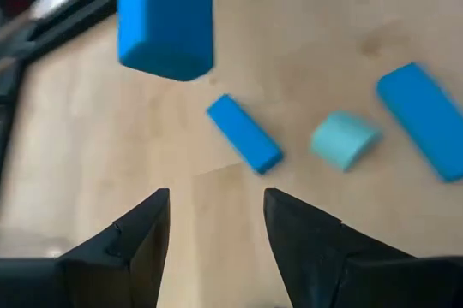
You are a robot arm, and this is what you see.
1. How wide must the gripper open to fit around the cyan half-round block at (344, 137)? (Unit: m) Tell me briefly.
The cyan half-round block at (344, 137): about 0.032 m.
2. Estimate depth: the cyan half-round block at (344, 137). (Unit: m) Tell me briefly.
I'd estimate 0.181 m.
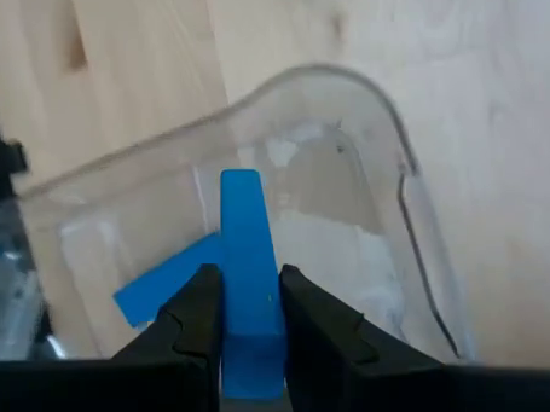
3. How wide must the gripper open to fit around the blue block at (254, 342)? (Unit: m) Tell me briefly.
The blue block at (254, 342): about 0.013 m.
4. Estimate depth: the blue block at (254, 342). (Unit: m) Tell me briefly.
I'd estimate 0.086 m.
